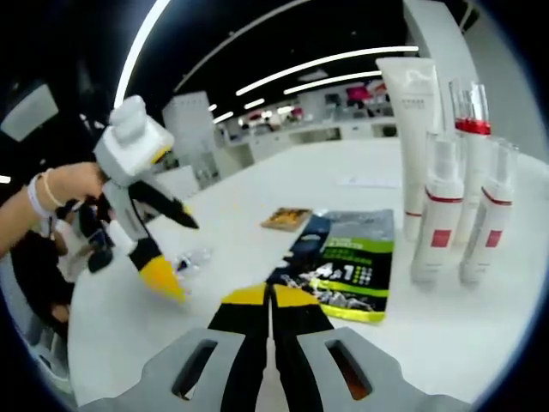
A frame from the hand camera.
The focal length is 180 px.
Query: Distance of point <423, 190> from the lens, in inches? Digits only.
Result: 5.1
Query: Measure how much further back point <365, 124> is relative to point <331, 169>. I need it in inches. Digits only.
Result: 51.0
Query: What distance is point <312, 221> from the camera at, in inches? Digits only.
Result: 10.0
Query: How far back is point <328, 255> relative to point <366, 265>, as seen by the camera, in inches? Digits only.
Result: 1.2
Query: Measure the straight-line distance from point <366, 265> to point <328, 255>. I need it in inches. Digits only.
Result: 1.7
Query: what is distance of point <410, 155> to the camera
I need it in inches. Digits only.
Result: 5.0
